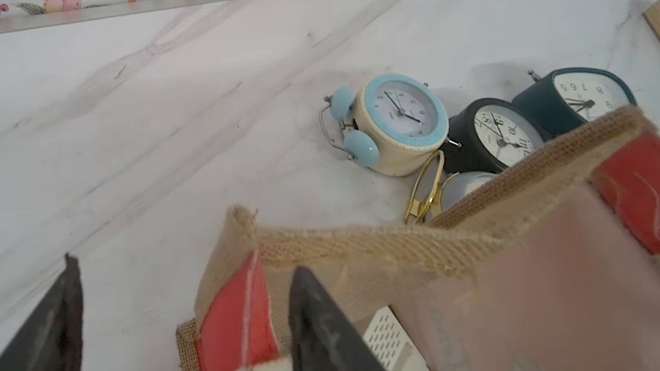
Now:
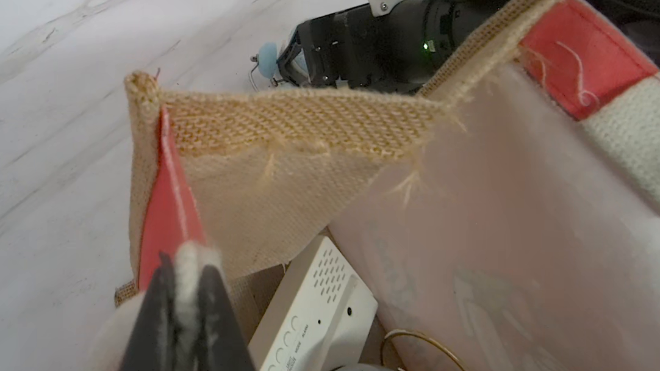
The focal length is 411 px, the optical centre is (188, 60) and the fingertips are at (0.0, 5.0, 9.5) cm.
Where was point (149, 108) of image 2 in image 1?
[247, 242]
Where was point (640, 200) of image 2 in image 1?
out of view
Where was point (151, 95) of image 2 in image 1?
[249, 231]
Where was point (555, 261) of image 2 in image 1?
out of view
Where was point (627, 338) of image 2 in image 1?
out of view
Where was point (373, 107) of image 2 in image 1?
[440, 241]
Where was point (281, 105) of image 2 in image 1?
[358, 236]
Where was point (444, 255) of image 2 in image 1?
[504, 343]
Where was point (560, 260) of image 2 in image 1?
out of view
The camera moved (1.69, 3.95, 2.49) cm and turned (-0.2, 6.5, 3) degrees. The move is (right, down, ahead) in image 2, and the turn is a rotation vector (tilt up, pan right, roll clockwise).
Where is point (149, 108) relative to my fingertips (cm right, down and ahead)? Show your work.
Match in image 1: (247, 242)
Lens distortion: small, but non-square pixels can throw off triangulation
Estimated depth ~ 9.9 cm
Right of the camera = (x - centre x) * depth / focal length = (149 - 188) * 9.9 / 411 = -0.9 cm
Down from the camera = (y - centre y) * depth / focal length = (108 - 60) * 9.9 / 411 = 1.2 cm
From the fingertips = (right, down, depth) - fingertips = (-0.9, 1.2, 9.9) - (0.0, 5.0, 9.5) = (-0.9, -3.8, 0.4) cm
Is that point where the fingertips would close? no
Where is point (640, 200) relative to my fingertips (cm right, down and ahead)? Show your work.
Match in image 1: out of view, so can't triangulate
Estimated depth ~ 14.7 cm
Right of the camera ~ 16.2 cm
Down from the camera ~ 4.7 cm
From the fingertips = (right, down, depth) - fingertips = (16.2, 4.7, 14.7) - (0.0, 5.0, 9.5) = (16.2, -0.3, 5.2) cm
Is that point where the fingertips would close? no
